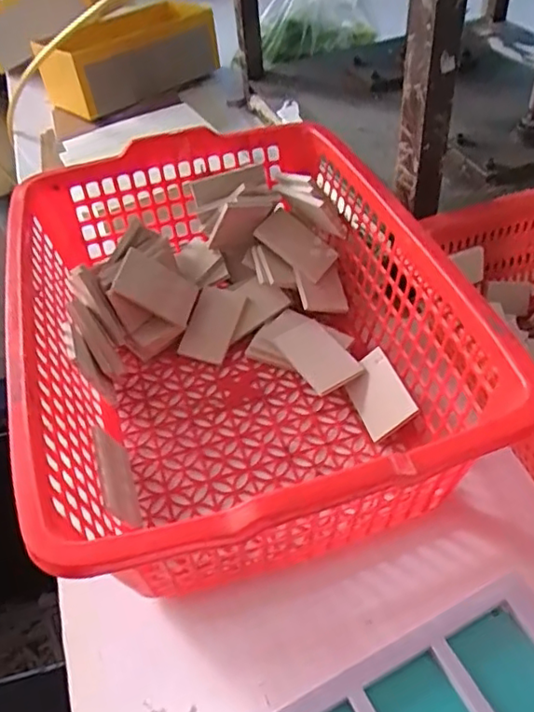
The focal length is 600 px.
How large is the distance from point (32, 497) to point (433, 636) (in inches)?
11.01

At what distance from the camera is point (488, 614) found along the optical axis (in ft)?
1.404

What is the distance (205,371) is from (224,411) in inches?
2.24

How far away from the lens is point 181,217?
71.1 cm

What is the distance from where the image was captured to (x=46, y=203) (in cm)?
65.2

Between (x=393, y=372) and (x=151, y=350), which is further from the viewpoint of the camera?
(x=151, y=350)

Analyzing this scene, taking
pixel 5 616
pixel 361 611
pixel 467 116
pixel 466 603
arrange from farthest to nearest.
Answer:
pixel 5 616 > pixel 467 116 > pixel 361 611 > pixel 466 603

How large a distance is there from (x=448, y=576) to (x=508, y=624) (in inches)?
2.85

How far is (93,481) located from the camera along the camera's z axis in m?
0.501

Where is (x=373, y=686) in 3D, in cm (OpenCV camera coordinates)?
(7.0, 21.9, 40.4)

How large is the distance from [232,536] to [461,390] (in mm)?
241

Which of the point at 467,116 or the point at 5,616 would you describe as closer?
the point at 467,116

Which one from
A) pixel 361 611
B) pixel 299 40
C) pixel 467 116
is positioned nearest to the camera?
pixel 361 611

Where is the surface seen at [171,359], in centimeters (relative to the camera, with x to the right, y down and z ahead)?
(-10.7, 0.3, 67.1)

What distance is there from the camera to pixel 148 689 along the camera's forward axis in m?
0.447

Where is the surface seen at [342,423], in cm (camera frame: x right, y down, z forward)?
(7.5, 6.7, 59.9)

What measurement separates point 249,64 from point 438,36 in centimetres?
55.8

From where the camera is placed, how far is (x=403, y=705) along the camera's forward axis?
394 mm

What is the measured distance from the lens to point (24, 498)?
0.363 m

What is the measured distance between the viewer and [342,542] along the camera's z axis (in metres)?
0.506

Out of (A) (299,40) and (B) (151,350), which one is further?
(A) (299,40)

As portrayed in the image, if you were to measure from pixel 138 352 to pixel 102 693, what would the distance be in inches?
13.26

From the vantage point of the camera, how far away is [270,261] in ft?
2.182
